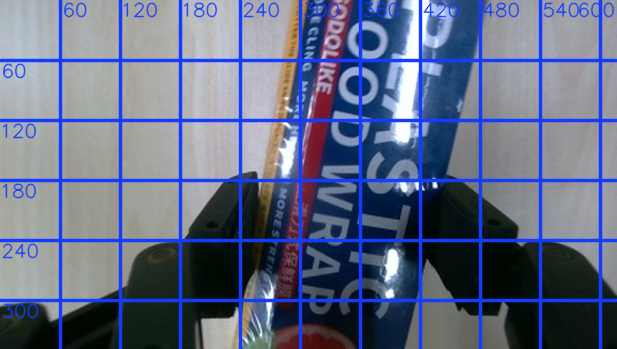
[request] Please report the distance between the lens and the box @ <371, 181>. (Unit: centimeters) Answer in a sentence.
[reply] The box @ <371, 181> sits about 7.2 cm away.
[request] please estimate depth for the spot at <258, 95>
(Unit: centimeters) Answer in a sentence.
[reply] I'd estimate 14.1 cm.
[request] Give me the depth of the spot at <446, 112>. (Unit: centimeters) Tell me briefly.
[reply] 7.3 cm from the camera.
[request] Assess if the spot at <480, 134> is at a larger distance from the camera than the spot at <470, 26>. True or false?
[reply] True.
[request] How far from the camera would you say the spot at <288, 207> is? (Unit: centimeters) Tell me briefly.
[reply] Roughly 7.3 cm.
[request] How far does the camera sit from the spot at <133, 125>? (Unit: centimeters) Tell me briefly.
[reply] Approximately 14.3 cm.
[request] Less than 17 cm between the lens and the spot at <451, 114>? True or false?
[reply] True.
